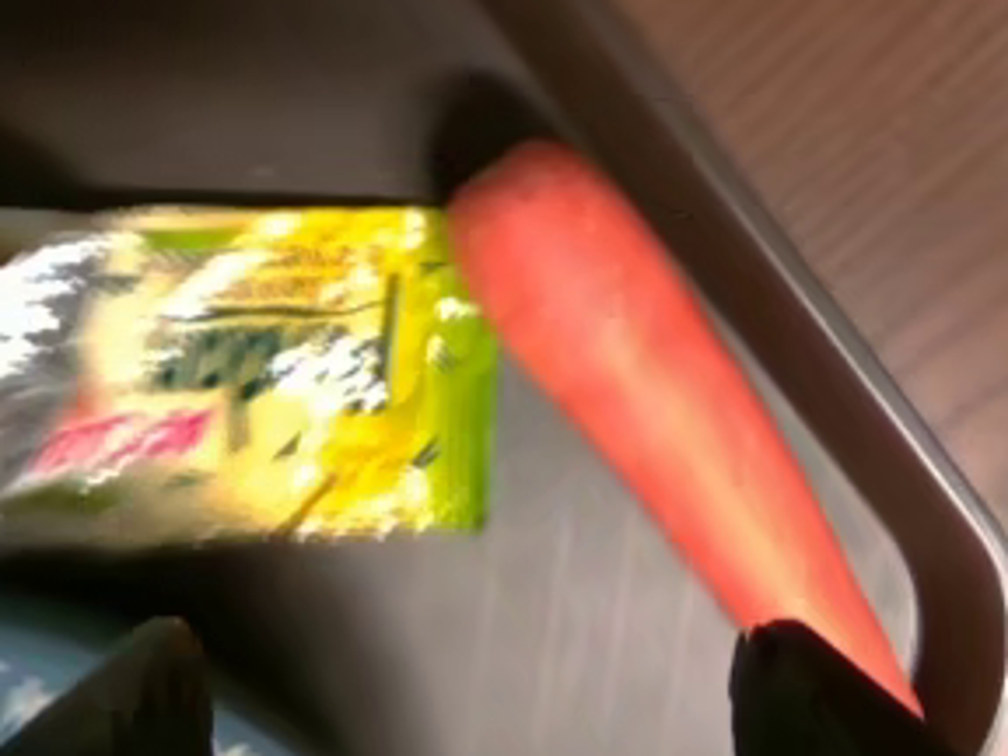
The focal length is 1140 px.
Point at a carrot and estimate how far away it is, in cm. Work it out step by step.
Position in the image: (575, 278)
Endpoints: (634, 488), (758, 396)
Span in pixels = sqrt((758 - 634)^2 + (488 - 396)^2) = 154 px
Real span ≈ 2.5 cm
Depth = focal length * real span / span in pixels = 1140 * 2.5 / 154 = 18.5 cm
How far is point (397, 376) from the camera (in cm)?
19.3
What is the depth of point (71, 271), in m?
0.174
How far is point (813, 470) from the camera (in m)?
0.208
